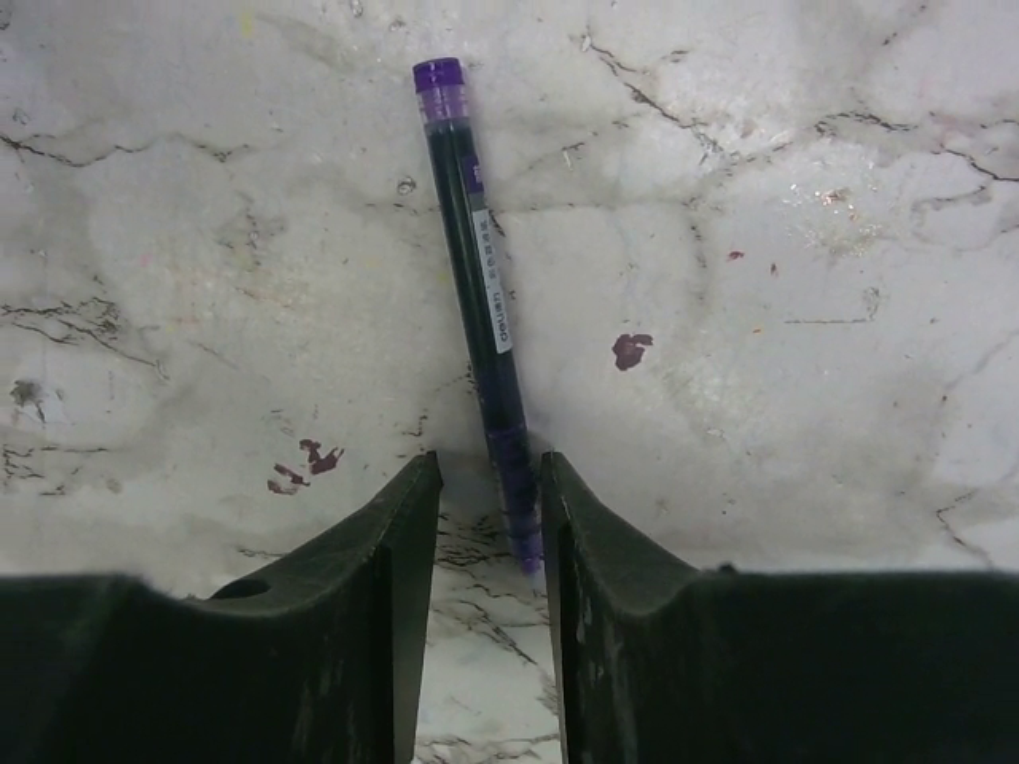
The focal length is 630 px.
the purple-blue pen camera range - 12 cm.
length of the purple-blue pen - 12 cm.
